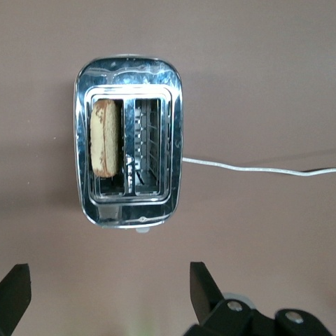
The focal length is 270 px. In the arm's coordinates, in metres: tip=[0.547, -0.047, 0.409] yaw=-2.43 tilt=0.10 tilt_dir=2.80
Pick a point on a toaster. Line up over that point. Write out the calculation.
Toaster: pixel (128, 209)
Where the gripper would land: (111, 157)
Gap right in the image ≈ 0.024 m
Gap up in the image ≈ -0.049 m
Image right, in the arm's axes = (cos(yaw), sin(yaw)) = (cos(-2.43), sin(-2.43)) = (-0.757, -0.653)
Image up, in the arm's axes = (-sin(yaw), cos(yaw)) = (0.653, -0.757)
Move = gap right × image right + gap up × image up = 0.024 × (-0.757, -0.653) + (-0.049) × (0.653, -0.757) = (-0.050, 0.021) m
Goal = tip + move = (0.547, -0.047) + (-0.050, 0.021) = (0.497, -0.026) m
Length of the move = √((-0.050)² + 0.021²) = 0.054 m
Lined up to begin with (within 0.02 m)? 0.054 ≥ 0.02, so no
